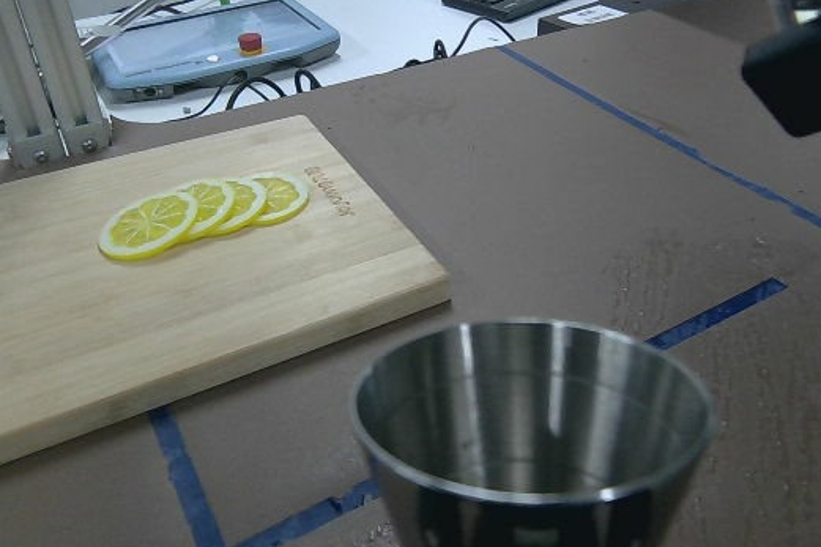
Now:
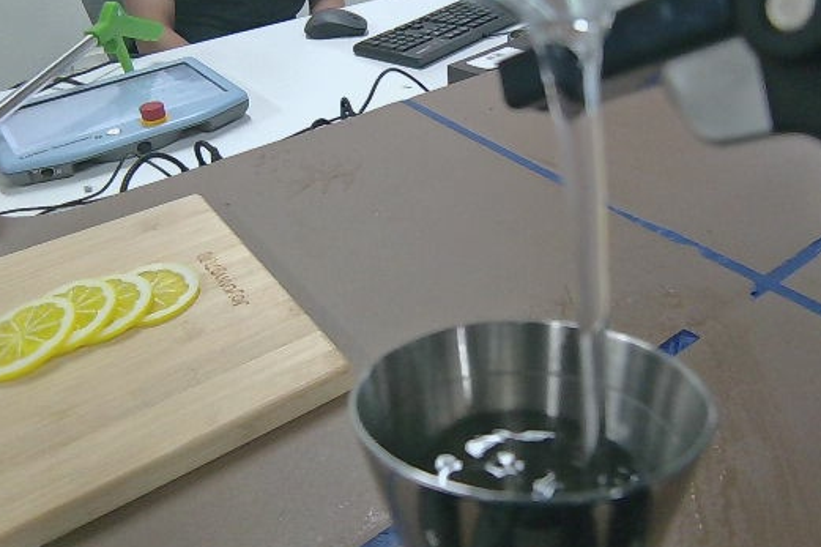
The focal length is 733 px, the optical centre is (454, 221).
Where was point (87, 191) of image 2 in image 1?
[186, 112]
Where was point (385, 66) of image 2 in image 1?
[473, 17]
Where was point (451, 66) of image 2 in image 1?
[542, 20]
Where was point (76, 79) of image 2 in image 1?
[175, 8]
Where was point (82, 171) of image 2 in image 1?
[181, 93]
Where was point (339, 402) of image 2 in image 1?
[439, 310]
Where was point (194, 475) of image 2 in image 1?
[305, 358]
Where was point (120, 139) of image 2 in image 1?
[218, 66]
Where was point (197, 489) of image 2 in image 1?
[308, 370]
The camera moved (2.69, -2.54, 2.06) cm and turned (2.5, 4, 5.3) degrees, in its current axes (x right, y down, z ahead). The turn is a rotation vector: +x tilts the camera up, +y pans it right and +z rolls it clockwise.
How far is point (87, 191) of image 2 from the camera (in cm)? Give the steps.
In image 1: (186, 112)
Lens distortion: small
Corrected for the turn = (186, 112) rotated by (-2.5, -4, -5.3) degrees = (120, 170)
Shift in x = 120 − 87 = 33 px
Pixels from centre = 120 − 454 = -334 px
Depth = (focal length × move right − pixels from centre × move ahead) ÷ shift = (733 × 2.69 − (-334) × 2.06) ÷ 33 = (1971.77 − (-688.04)) ÷ 33 = 2659.81 ÷ 33 = 80.6 cm
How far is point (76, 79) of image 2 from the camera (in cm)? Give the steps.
In image 1: (175, 8)
Lens distortion: small
Corrected for the turn = (175, 8) rotated by (-2.5, -4, -5.3) degrees = (101, 66)
Shift in x = 101 − 76 = 25 px
Pixels from centre = 101 − 454 = -353 px
Depth = (focal length × move right − pixels from centre × move ahead) ÷ shift = (733 × 2.69 − (-353) × 2.06) ÷ 25 = (1971.77 − (-727.18)) ÷ 25 = 2698.95 ÷ 25 = 108.0 cm
